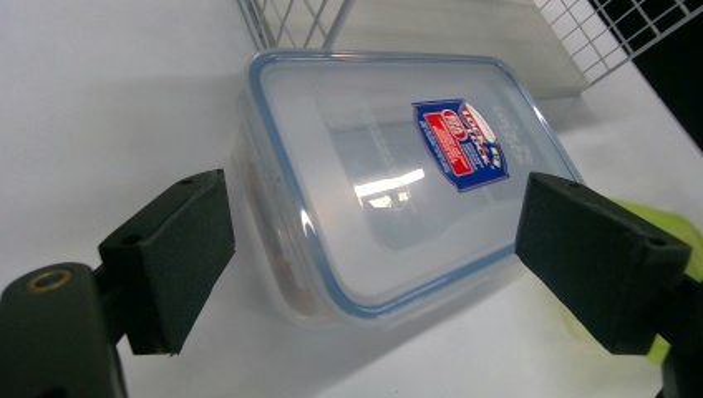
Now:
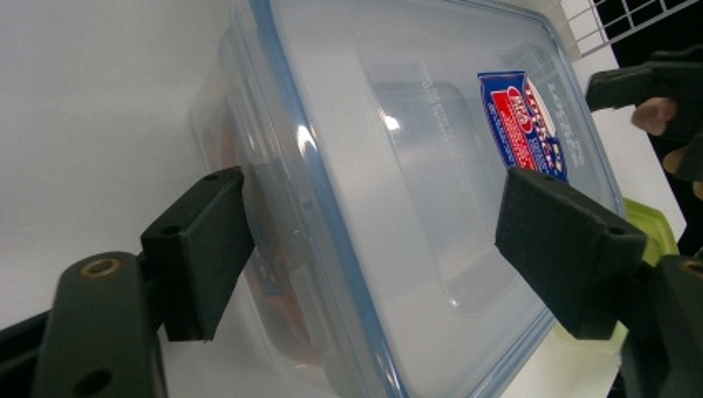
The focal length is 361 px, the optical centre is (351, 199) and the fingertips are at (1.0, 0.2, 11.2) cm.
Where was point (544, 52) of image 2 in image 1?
[495, 84]
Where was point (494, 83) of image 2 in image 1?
[429, 108]
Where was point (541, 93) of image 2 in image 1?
[482, 113]
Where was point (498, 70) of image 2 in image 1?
[434, 99]
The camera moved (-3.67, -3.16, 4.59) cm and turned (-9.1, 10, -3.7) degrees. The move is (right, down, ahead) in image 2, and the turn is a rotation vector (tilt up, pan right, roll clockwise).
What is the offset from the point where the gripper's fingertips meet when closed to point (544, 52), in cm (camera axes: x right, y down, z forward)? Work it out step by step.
Same point in image 1: (495, 84)
Lens distortion: small
Without the rotation = (495, 84) rotated by (9.1, -10, 3.7) degrees = (441, 33)
Parallax in x = 441 - 544 = -103 px
Pixels from centre = 441 - 351 = 90 px
Depth = (focal length · move right - pixels from centre · move ahead) / parallax = (361 · (-3.67) - 90 · 4.59) / (-103) = (-1324.87 - 413.1) / (-103) = -1737.97 / (-103) = 16.9 cm
Right of the camera = (x - centre x) · depth / focal length = (544 - 351) · 16.9 / 361 = 9.0 cm
Down from the camera = (y - centre y) · depth / focal length = (52 - 199) · 16.9 / 361 = -6.9 cm
Offset = (right, down, depth) - fingertips = (9.0, -6.9, 16.9) - (1.0, 0.2, 11.2) = (8.0, -7.1, 5.7) cm
Between the fingers? no
